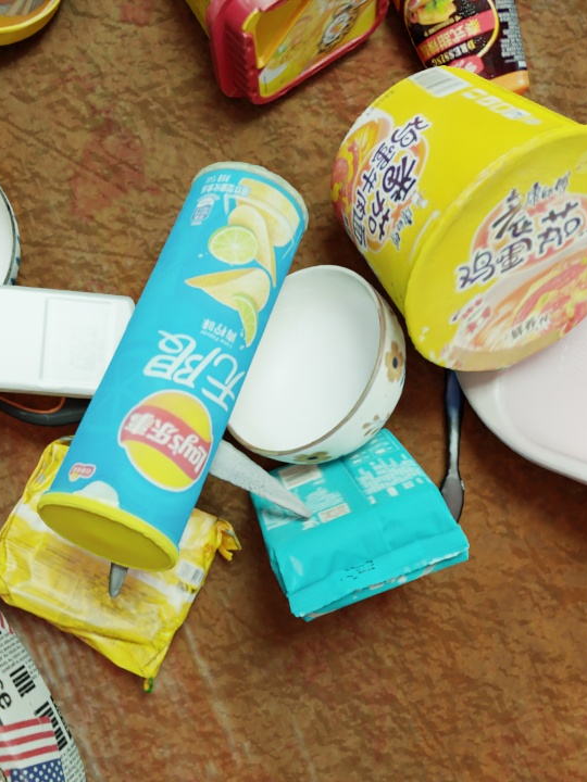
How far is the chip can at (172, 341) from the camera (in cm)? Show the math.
Edges: (278, 175), (95, 555)
Real size across the line of sight ≈ 21.6 cm
Apparent size = √((278 - 95)² + (555 - 175)²) = 422 px
Focal length ≈ 1000 px
Distance from the camera = focal length · real size / apparent size = 1000 · 21.6 / 422 = 51.2 cm
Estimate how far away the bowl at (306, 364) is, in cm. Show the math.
Edges: (351, 269), (274, 460)
Real size across the line of sight ≈ 11.7 cm
Apparent size = √((351 - 274)² + (460 - 269)²) = 206 px
Distance from the camera = focal length · real size / apparent size = 1000 · 11.7 / 206 = 56.8 cm
